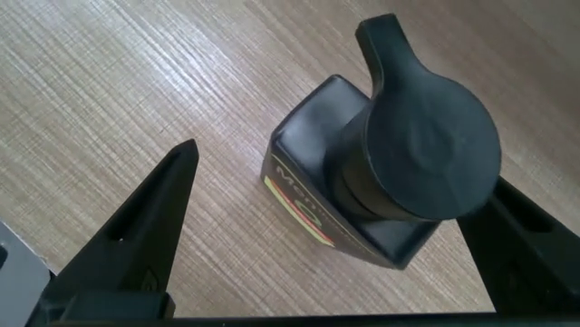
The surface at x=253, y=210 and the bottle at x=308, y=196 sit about 9.1 centimetres from each other.
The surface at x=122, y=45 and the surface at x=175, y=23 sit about 3.8 centimetres from each other.
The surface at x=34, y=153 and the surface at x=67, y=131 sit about 2.3 centimetres from each other.
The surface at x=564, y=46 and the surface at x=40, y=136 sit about 37.4 centimetres from each other.
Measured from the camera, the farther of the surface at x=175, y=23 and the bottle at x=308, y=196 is the surface at x=175, y=23.
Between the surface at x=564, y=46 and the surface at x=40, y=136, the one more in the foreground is the surface at x=40, y=136.
